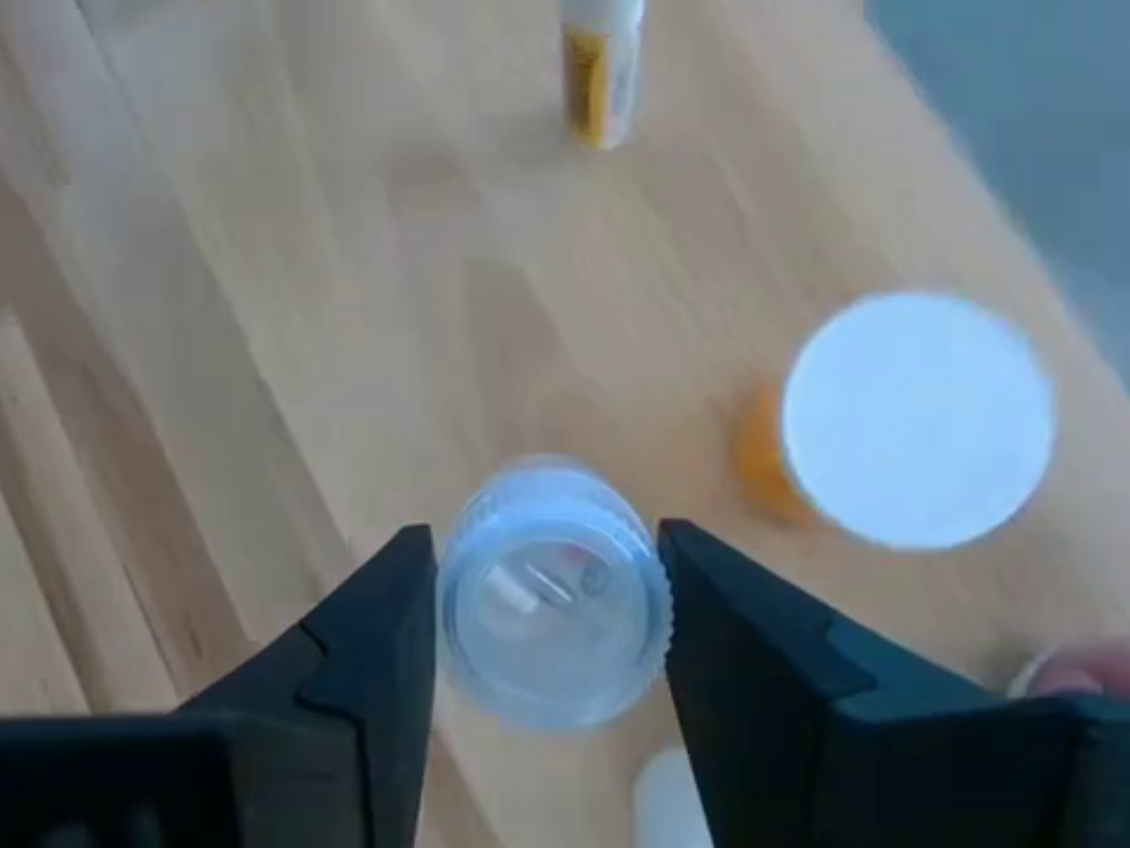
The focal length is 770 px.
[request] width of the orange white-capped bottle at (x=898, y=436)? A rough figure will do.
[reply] About 5 cm.
